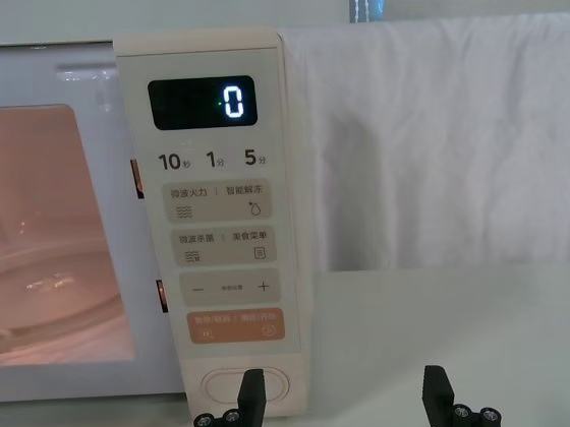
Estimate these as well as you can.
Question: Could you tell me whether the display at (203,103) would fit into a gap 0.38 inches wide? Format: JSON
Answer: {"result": false}

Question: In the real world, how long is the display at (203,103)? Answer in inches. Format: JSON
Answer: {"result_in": 2.1}

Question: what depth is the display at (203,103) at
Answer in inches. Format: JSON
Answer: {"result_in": 7.9}

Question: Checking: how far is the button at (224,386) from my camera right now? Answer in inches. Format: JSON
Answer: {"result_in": 10.4}

